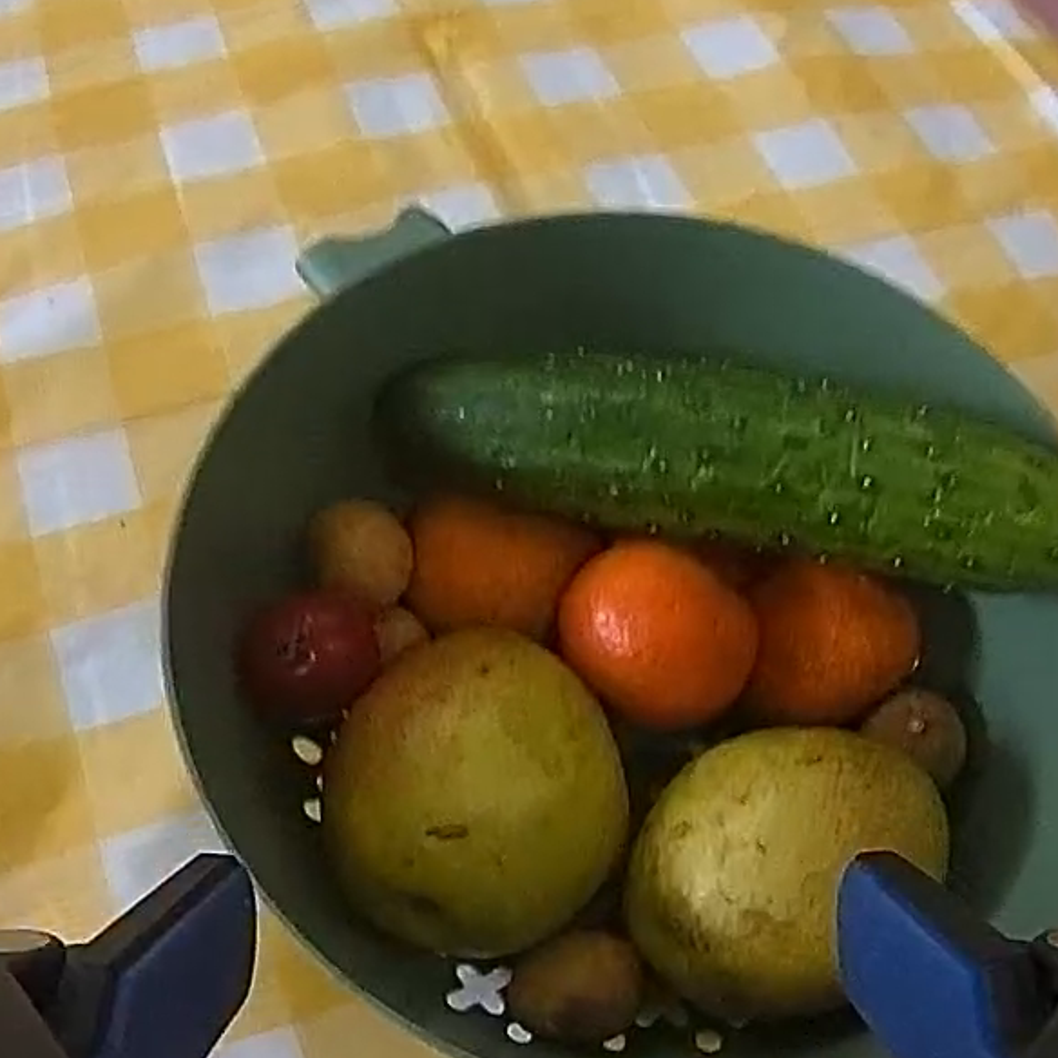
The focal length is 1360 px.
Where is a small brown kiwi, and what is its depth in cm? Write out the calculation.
Location: (573, 990)
Edge pixels: (508, 985), (642, 985)
Span in the image = 642 − 508 = 134 px
Real span ≈ 2.7 cm
Distance = focal length × real span / span in the image = 1360 × 2.7 / 134 = 27.4 cm
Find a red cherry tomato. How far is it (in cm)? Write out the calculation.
Location: (312, 645)
Edge pixels: (309, 591), (309, 723)
Span in the image = 723 − 591 = 132 px
Real span ≈ 2.7 cm
Distance = focal length × real span / span in the image = 1360 × 2.7 / 132 = 27.8 cm
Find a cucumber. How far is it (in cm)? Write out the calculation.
Location: (754, 457)
Edge pixels: (737, 541), (766, 370)
Span in the image = √((766 − 737)² + (541 − 370)²) = 173 px
Real span ≈ 3.5 cm
Distance = focal length × real span / span in the image = 1360 × 3.5 / 173 = 27.5 cm
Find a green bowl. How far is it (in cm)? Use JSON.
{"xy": [1057, 687], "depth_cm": 28.1}
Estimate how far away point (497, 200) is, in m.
0.399
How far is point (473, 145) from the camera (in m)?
0.410
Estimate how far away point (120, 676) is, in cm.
31.1
